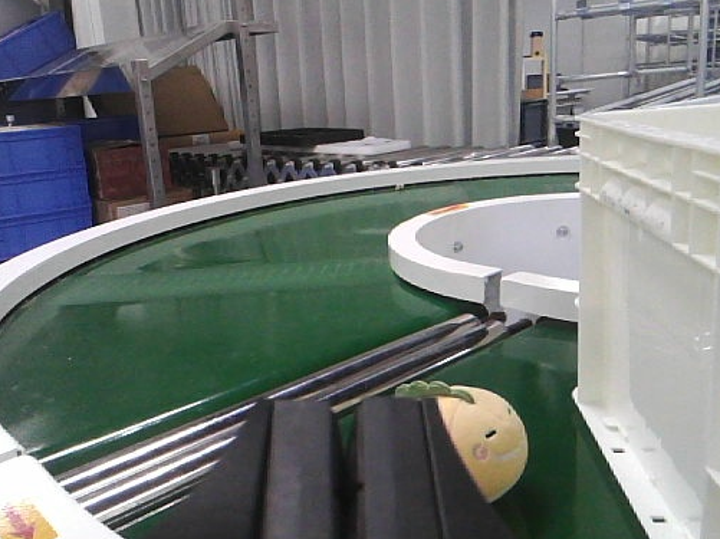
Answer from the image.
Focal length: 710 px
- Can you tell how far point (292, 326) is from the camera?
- The depth is 76.7cm.
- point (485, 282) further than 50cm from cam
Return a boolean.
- True
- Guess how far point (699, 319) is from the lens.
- Roughly 33.9cm.
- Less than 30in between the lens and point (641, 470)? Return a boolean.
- True
